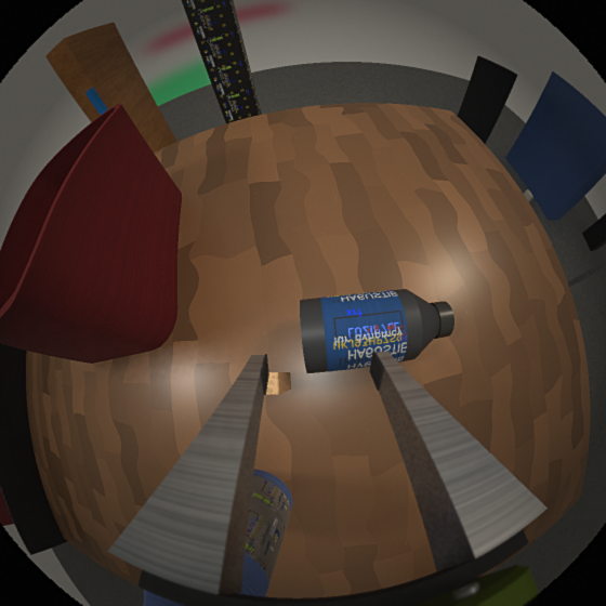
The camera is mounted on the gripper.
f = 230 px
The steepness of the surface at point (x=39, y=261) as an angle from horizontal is 89 deg.
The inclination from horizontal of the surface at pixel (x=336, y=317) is 12 deg.
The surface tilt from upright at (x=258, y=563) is 1 deg.
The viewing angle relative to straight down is 18 deg.
